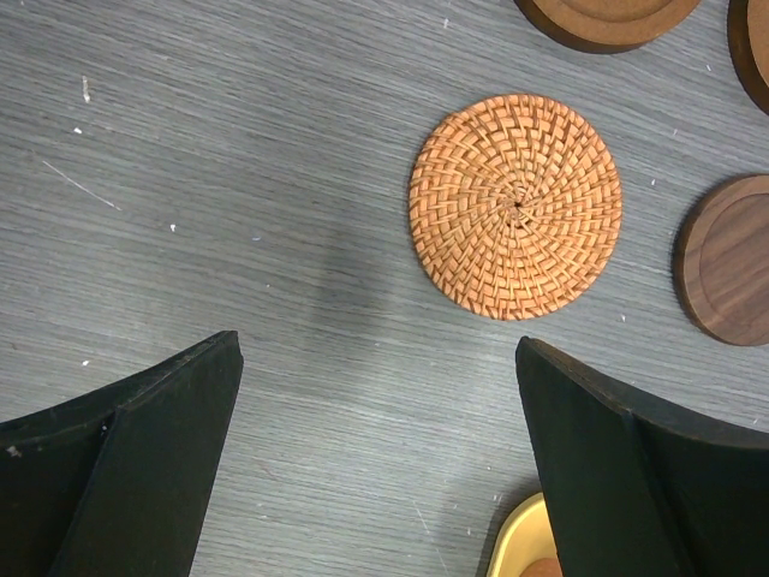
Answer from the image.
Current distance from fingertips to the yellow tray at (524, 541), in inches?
6.3 inches.
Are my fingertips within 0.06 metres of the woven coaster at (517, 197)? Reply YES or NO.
NO.
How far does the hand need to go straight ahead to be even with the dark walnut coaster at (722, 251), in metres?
0.086 metres.
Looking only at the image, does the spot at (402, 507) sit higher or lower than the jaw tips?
Lower.
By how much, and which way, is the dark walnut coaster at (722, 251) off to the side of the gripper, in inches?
6.9 inches right.
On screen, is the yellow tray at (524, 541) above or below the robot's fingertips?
Below.
